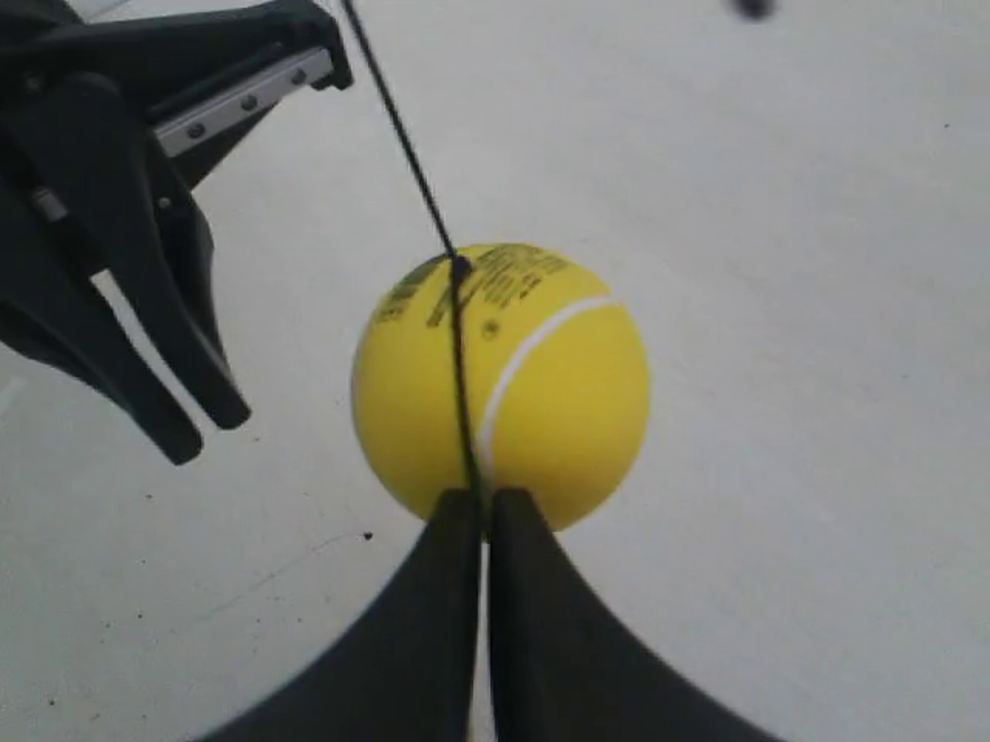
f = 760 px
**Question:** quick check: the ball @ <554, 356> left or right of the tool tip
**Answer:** right

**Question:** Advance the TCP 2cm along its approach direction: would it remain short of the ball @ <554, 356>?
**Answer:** no

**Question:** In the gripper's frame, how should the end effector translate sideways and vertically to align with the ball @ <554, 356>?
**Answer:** right 1.0cm, up 2.8cm

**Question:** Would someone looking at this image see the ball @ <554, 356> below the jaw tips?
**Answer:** no

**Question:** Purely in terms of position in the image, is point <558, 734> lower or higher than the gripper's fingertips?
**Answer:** lower

